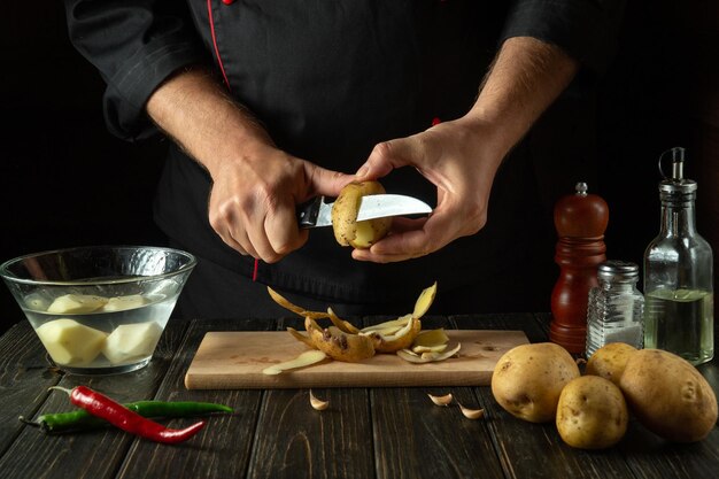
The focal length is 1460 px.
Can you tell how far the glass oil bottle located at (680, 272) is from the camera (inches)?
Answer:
Around 63.4 in
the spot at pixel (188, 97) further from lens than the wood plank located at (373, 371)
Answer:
Yes
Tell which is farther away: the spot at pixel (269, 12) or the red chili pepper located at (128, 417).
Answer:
The spot at pixel (269, 12)
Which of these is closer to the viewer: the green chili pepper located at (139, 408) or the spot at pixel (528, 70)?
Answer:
The green chili pepper located at (139, 408)
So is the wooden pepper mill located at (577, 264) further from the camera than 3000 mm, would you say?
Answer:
No
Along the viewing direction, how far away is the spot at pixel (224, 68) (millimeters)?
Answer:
Around 1900 mm
